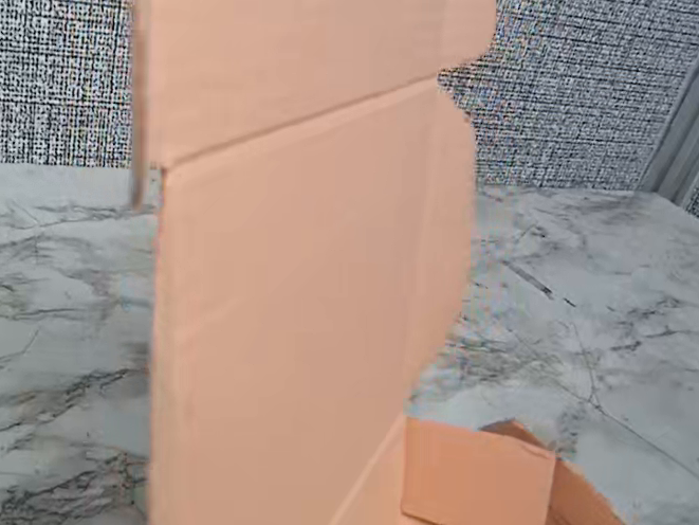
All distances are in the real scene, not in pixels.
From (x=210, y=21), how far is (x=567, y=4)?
2.217 ft

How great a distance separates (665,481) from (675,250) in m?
0.315

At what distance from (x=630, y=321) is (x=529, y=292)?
64 mm

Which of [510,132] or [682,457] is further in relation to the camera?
[510,132]

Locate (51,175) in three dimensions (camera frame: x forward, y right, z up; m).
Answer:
(0.465, -0.208, 0.058)

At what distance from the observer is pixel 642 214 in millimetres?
725

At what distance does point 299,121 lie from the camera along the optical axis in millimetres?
108

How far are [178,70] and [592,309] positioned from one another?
0.480m

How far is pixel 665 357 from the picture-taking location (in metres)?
0.499

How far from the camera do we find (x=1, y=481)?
247mm

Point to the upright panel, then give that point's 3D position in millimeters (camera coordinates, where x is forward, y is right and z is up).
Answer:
(304, 277), at (119, -8, -2)

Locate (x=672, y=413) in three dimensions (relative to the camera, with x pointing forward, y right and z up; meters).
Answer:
(0.446, 0.164, -0.076)

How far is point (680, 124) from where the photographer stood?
0.834 m

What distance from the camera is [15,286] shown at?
34.8 centimetres

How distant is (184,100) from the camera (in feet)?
0.263

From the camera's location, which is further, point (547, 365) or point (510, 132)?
point (510, 132)

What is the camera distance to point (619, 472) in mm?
385
